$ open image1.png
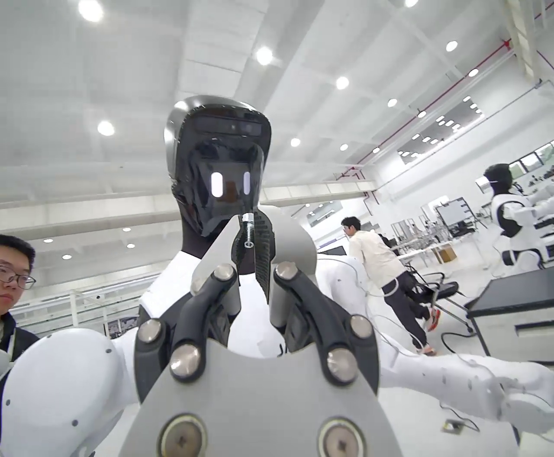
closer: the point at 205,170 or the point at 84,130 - The point at 205,170
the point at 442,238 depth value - 4.7 m
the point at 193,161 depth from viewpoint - 0.3 m
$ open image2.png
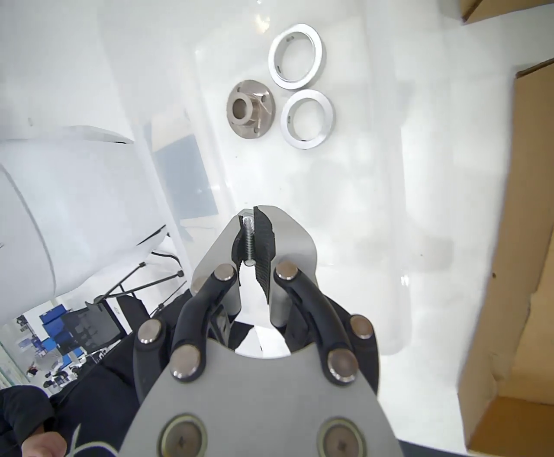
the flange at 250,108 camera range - 0.2 m
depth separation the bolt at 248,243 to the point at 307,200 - 0.1 m
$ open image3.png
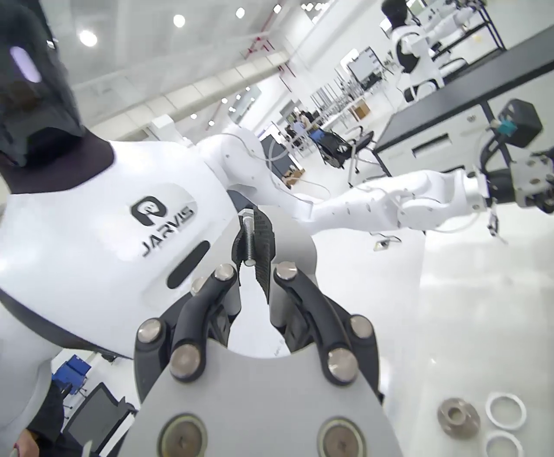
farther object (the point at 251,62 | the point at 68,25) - The point at 251,62
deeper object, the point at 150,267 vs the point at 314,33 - The point at 314,33
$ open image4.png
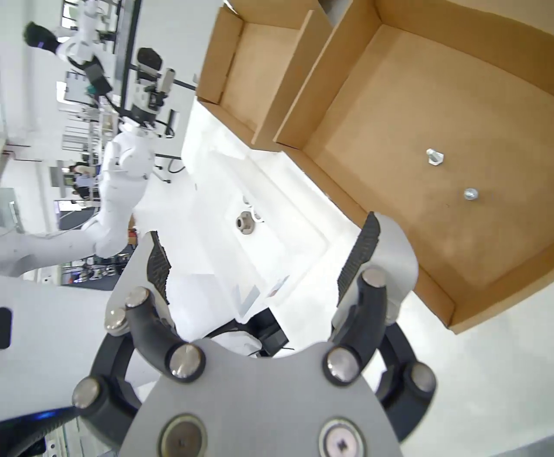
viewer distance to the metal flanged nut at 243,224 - 0.5 m
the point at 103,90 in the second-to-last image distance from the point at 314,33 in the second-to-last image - 5.8 m
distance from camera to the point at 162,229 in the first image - 5.6 m
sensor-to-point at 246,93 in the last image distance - 0.5 m
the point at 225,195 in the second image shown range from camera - 0.3 m
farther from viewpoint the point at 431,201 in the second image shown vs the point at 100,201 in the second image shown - The point at 100,201 in the second image shown
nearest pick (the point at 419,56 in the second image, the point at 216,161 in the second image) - The point at 419,56 in the second image
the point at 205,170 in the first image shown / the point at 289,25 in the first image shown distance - 4.4 m
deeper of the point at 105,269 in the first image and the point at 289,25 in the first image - The point at 105,269 in the first image
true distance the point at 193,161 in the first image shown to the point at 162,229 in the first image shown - 6.0 m
